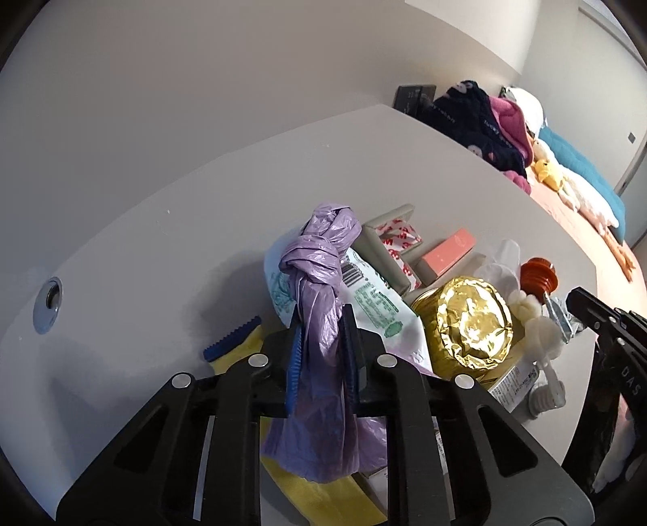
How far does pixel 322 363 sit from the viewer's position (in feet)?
0.316

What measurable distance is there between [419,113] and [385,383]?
1.963ft

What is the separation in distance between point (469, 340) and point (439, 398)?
79mm

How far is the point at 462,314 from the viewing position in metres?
0.135

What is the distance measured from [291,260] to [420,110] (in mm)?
567

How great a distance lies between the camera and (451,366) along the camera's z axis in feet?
0.400

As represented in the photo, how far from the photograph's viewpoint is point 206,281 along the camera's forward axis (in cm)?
17.3

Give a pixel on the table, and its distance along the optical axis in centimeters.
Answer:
[162,243], 18.8 centimeters

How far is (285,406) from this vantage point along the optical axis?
0.065 meters

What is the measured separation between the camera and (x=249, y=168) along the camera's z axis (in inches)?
9.91

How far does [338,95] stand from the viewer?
1.047 feet

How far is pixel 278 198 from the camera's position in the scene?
22.8 centimetres

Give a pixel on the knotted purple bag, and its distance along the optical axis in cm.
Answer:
(320,283), 11.2 cm

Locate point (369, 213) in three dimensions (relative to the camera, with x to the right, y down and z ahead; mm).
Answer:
(42, -42, 227)

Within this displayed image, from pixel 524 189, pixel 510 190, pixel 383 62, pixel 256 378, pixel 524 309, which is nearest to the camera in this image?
pixel 256 378

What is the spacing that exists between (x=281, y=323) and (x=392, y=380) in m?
0.103

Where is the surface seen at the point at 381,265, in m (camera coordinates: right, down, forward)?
(0.038, 0.005, 0.163)

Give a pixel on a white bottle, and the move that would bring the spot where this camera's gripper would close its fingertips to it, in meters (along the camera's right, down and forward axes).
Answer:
(376, 312), offset (0.029, -0.005, 0.003)

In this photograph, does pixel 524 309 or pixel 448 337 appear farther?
pixel 524 309

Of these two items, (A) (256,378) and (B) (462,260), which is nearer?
(A) (256,378)
